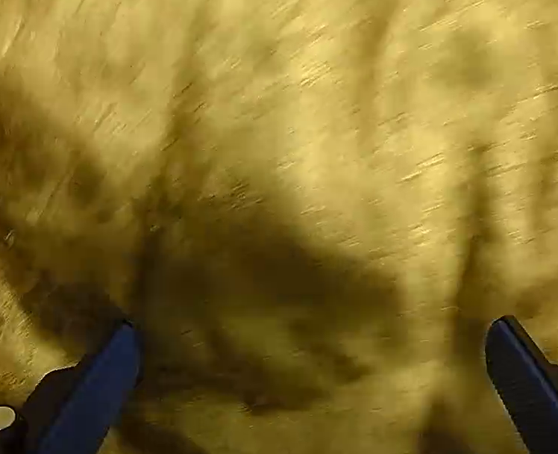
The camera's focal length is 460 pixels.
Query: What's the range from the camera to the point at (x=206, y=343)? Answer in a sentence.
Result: The point at (x=206, y=343) has a depth from the camera of 0.129 metres.
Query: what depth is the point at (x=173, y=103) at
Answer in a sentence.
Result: The picture puts the point at (x=173, y=103) at a depth of 0.121 metres.
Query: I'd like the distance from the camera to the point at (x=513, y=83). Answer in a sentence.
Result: Seen from the camera, the point at (x=513, y=83) lies at a depth of 0.123 metres.
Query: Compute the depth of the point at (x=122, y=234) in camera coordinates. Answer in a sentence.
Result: The camera's distance to the point at (x=122, y=234) comes out to 0.125 metres.
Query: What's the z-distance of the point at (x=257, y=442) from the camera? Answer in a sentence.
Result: Looking through the camera, the point at (x=257, y=442) is about 0.132 metres away.
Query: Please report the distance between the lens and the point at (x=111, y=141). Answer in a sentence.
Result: Relative to the camera, the point at (x=111, y=141) sits at a depth of 0.121 metres.
